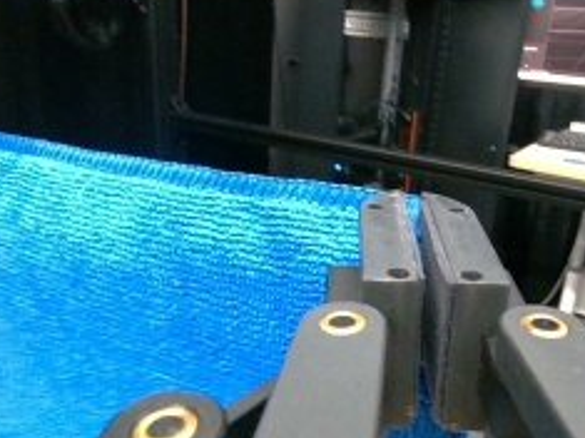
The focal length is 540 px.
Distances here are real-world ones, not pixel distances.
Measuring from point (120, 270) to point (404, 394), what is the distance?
11.6 centimetres

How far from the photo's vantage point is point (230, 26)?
142.1cm

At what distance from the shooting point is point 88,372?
18.5 centimetres

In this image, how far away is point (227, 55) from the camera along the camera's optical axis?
1.44 metres

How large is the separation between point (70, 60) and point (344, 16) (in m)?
0.67

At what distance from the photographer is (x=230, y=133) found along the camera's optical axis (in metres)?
1.31

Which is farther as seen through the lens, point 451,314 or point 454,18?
point 454,18

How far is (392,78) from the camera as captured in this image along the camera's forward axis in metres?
1.93

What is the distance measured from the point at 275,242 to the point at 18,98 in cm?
133.3

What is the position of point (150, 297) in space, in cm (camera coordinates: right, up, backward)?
(-4.2, -2.4, -17.0)

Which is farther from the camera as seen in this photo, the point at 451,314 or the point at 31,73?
the point at 31,73

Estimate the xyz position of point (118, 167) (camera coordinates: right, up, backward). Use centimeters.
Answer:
(-5.5, 1.6, -18.2)

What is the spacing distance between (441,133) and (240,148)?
731 mm

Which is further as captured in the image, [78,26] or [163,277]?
[78,26]

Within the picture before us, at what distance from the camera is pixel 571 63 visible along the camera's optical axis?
1.27m

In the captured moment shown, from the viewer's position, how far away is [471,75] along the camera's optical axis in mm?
1552

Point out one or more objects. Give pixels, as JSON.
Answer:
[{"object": "blue cloth", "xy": [88, 334]}]

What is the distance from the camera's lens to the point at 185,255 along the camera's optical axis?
16.4cm
